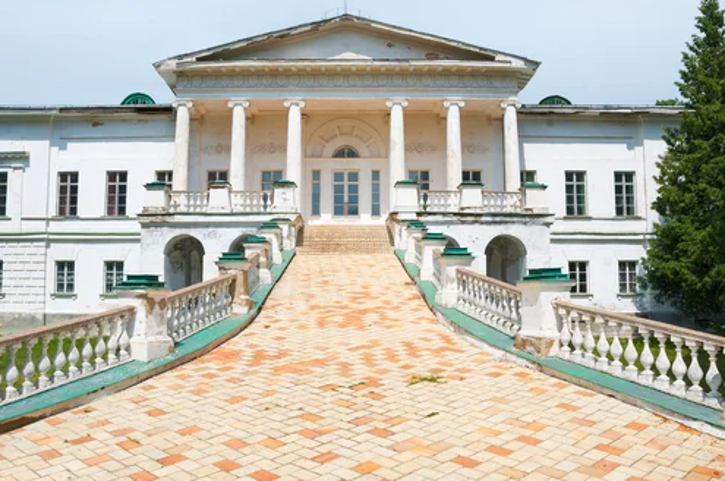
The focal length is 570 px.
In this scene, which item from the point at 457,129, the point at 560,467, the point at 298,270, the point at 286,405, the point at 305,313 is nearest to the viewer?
the point at 560,467

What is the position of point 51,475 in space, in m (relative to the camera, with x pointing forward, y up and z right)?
(4.33, -1.79, -2.37)

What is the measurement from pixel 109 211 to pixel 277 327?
56.7ft

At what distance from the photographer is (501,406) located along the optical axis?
5.95 meters

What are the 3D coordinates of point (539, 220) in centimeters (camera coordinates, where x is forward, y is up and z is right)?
(1957, 68, 597)

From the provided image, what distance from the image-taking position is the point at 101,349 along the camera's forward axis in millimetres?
6913

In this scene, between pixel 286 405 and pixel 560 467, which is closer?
pixel 560 467

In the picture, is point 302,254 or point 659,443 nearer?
point 659,443

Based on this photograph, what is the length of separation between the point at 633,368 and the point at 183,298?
6.11 meters

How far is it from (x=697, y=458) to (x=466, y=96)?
1948 cm

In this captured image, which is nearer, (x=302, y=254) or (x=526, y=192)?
(x=302, y=254)

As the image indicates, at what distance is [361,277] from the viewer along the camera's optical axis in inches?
550

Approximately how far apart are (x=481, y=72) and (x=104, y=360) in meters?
19.3

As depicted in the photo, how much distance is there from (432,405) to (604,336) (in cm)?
221

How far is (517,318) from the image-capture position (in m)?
8.57

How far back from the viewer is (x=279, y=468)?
14.7 ft

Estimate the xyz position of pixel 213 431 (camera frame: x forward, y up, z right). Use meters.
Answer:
(5.25, -1.75, -1.37)

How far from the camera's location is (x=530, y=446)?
4930 millimetres

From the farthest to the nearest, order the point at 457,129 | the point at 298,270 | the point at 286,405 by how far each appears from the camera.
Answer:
1. the point at 457,129
2. the point at 298,270
3. the point at 286,405

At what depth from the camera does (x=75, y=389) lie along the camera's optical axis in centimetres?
611

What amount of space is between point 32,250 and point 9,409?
20800 millimetres

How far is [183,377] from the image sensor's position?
703cm

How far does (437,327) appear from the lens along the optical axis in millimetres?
9874
